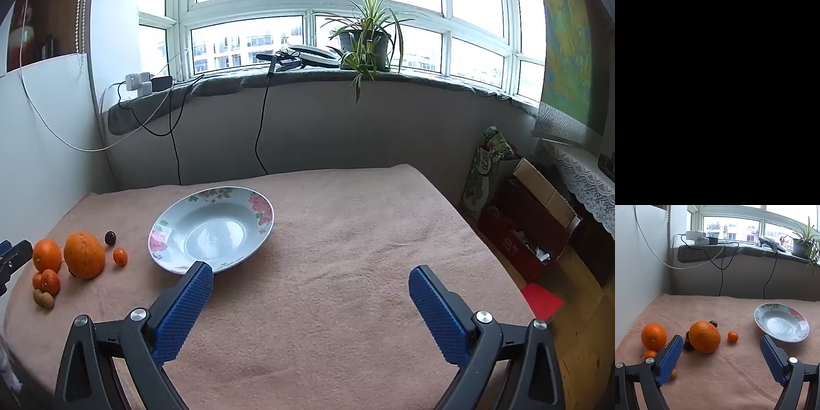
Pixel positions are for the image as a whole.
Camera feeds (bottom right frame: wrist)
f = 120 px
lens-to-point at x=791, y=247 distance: 107 centimeters
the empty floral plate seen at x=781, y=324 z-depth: 32 centimeters
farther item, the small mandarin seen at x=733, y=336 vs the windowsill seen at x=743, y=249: the windowsill
